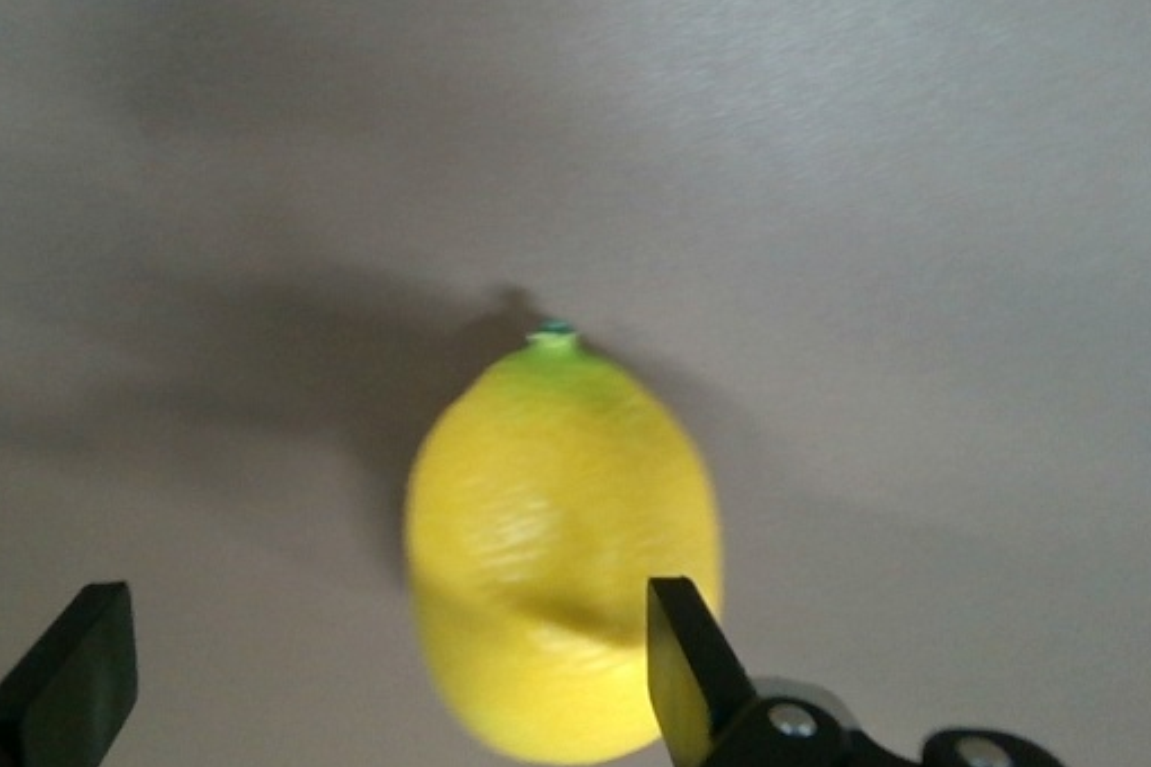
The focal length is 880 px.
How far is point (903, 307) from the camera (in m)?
0.190
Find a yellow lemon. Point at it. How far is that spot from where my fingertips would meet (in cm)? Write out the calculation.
Where the fingertips would meet: pixel (392, 592), depth ≈ 16.4 cm
Yellow lemon: pixel (563, 490), depth ≈ 14.9 cm
Forward = object depth − fingertip depth = 14.9 − 16.4 = -1.5 cm
Right of the fingertips ≈ 3.0 cm
Down from the fingertips ≈ -2.3 cm
Total distance = √(forward² + right² + down²) = √((-1.5)² + 3.0² + (-2.3)²) = 4.1 cm
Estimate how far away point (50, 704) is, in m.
0.118
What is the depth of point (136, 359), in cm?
20.6
